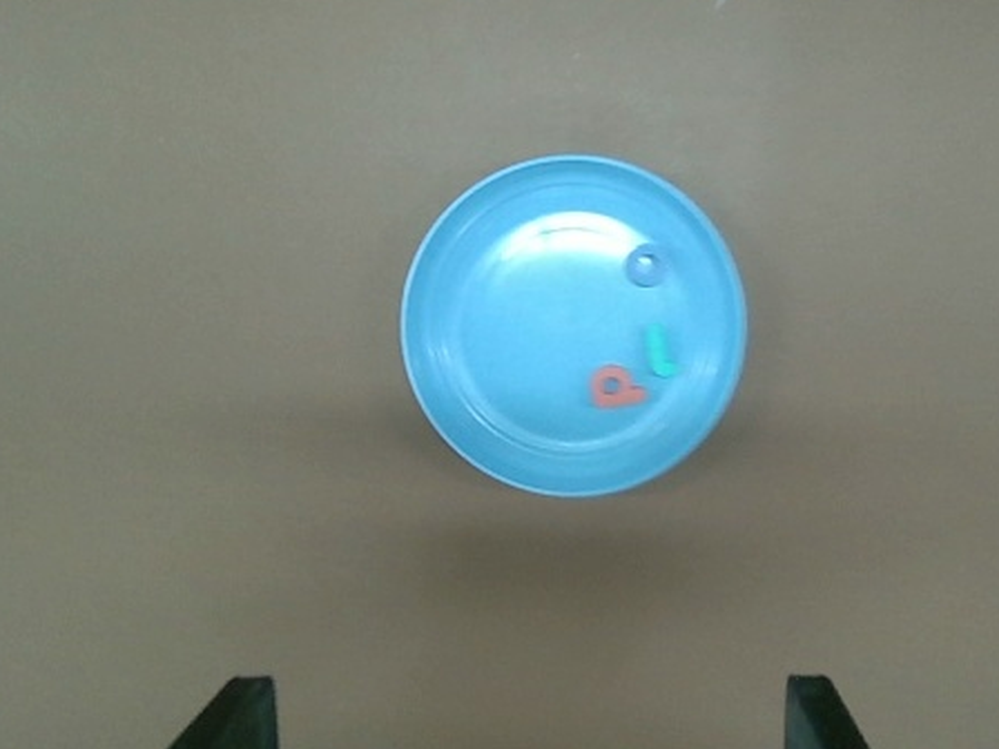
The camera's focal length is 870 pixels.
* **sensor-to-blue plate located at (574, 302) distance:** 20.3 inches
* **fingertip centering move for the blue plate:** Right 0.0 inches, up 2.8 inches
